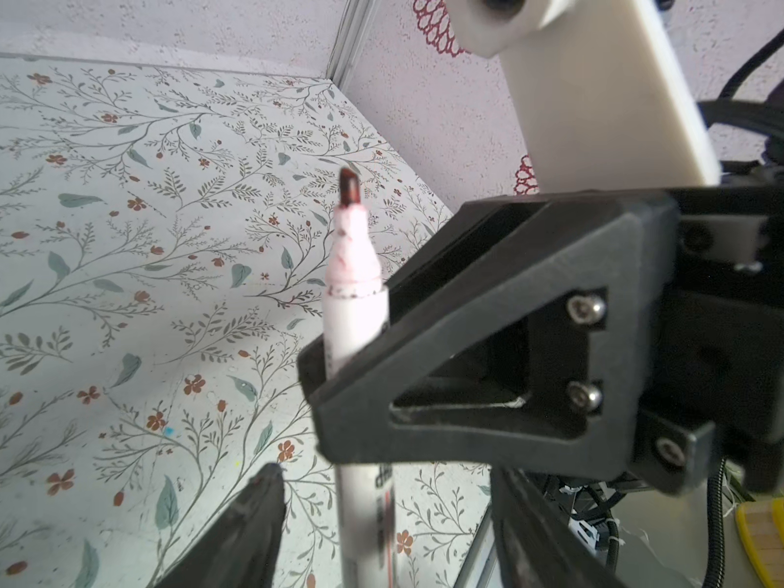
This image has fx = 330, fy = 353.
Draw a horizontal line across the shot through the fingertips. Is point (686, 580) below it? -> yes
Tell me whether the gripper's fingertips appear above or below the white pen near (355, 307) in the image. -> below
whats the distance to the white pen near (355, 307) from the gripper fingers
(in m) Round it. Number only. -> 0.05
